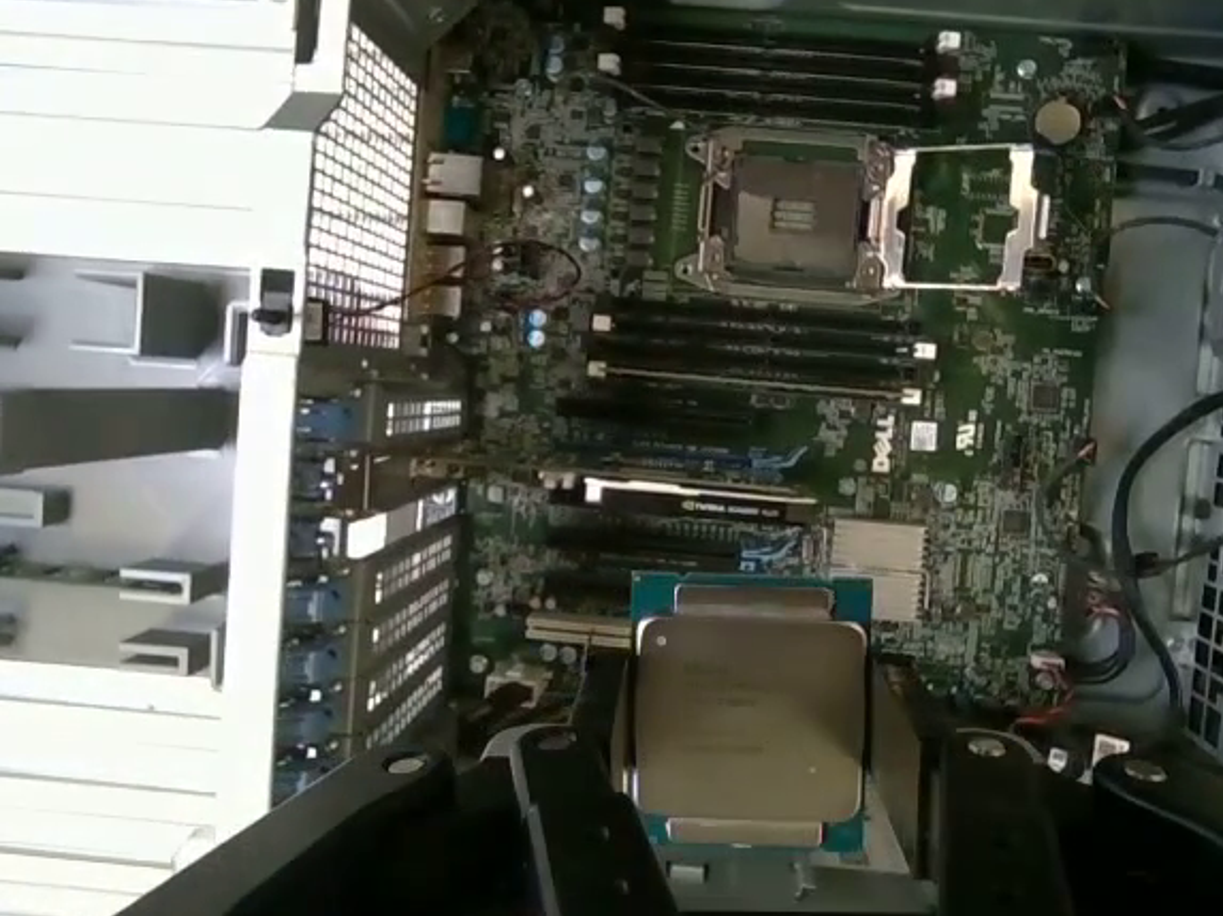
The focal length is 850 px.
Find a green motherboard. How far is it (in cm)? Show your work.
Position in the image: (690, 406)
Edges: (469, 355), (1094, 358)
Size in pixels = sqrt((1094 - 469)^2 + (358 - 355)^2) = 625 px
Physical size: about 28.7 cm
Depth = focal length * physical size / size in pixels = 850 * 28.7 / 625 = 39.0 cm
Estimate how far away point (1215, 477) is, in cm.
38.8
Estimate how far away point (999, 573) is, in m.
0.387
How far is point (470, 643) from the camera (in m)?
0.397
